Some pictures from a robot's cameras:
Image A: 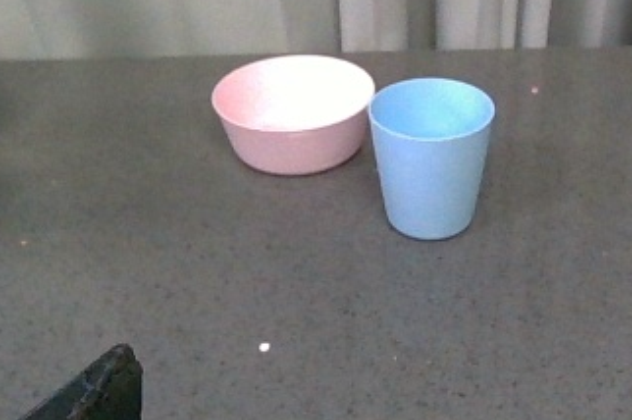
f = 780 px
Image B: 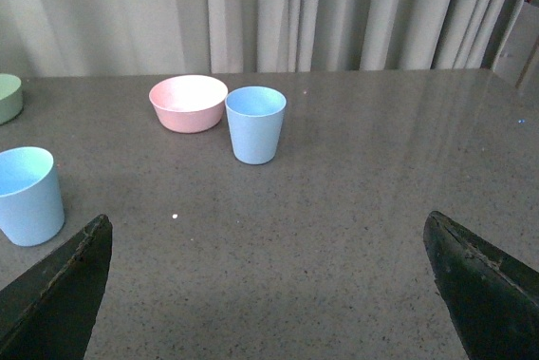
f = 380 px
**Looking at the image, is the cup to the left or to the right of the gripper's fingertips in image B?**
Left.

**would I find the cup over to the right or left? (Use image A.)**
Right.

